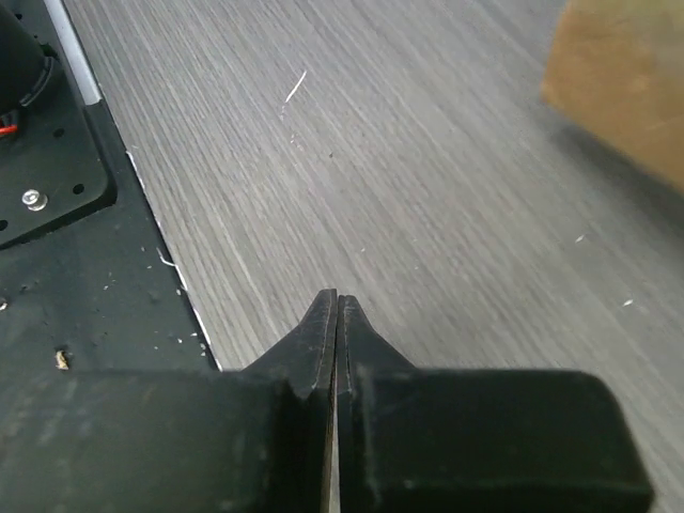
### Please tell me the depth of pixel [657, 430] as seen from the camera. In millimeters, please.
165

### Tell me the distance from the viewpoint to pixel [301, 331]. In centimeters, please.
10.4

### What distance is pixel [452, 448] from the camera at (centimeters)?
3.0

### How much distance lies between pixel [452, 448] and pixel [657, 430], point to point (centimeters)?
18.8

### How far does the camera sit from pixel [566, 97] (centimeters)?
18.5

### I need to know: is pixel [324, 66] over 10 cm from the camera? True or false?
True

